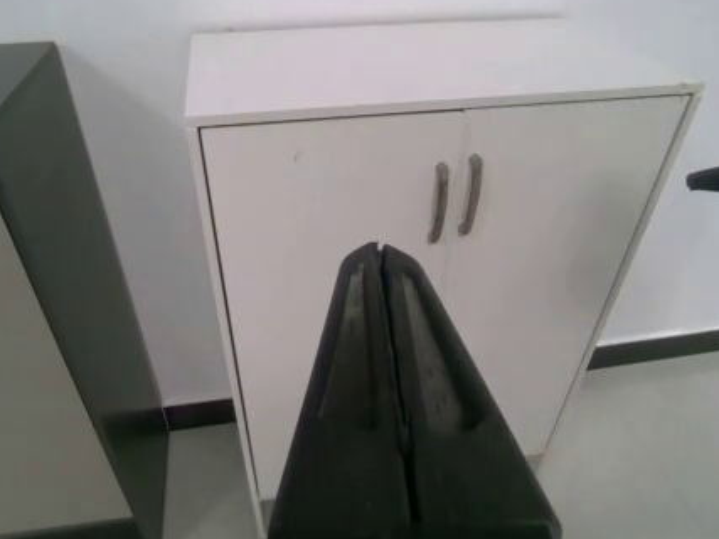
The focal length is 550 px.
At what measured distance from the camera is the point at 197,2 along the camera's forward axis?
0.66m

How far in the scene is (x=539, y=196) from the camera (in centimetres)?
59.4

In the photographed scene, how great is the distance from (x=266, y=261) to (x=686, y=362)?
1.07 metres

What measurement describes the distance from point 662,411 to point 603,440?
0.518 feet

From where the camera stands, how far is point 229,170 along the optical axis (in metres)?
0.50

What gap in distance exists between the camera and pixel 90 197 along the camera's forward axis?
71.3 centimetres

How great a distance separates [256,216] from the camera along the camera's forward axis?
537 millimetres

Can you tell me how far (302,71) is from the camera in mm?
566

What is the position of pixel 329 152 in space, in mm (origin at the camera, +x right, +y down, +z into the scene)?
(-29, -106, 512)

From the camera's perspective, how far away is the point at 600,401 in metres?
1.16

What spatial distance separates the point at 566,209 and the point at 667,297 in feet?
2.29

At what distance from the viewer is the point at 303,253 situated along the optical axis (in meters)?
0.57

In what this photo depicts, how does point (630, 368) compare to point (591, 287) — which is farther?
point (630, 368)

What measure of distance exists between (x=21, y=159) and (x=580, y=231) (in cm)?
57.9

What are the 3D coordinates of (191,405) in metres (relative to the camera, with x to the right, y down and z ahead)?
(-0.324, 0.259, 1.050)

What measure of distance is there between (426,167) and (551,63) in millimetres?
188

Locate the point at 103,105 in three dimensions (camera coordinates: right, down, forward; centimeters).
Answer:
(-32.8, -21.0, 70.6)

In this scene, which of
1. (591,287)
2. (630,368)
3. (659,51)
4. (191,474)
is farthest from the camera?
(630,368)

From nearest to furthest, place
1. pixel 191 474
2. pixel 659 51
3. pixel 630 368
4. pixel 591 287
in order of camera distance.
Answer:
pixel 591 287
pixel 659 51
pixel 191 474
pixel 630 368

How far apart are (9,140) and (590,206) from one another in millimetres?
578

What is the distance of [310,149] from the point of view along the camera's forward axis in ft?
1.66

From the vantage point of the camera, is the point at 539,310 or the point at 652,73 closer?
the point at 652,73

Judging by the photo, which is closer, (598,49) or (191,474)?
(598,49)
